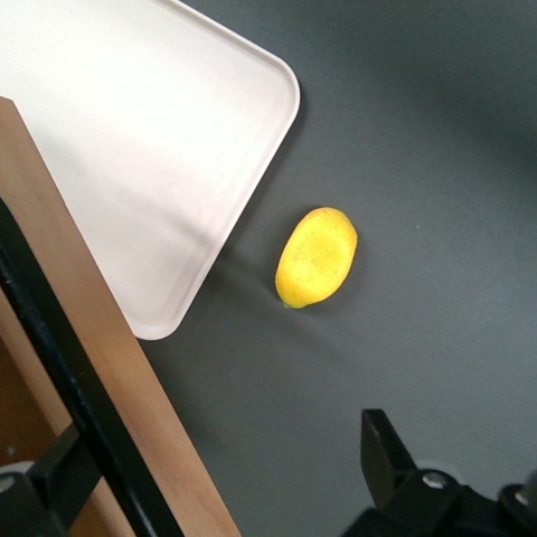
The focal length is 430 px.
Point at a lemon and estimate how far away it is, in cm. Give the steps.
Pixel: (317, 256)
Edges: (293, 306), (340, 211)
Span in the image = sqrt((340 - 293)**2 + (306 - 211)**2) = 106 px
Actual span ~ 8.4 cm
Depth = focal length * actual span / span in the image = 430 * 8.4 / 106 = 34.1 cm
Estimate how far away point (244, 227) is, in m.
0.38
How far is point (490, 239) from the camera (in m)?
0.35
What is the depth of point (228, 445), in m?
0.42
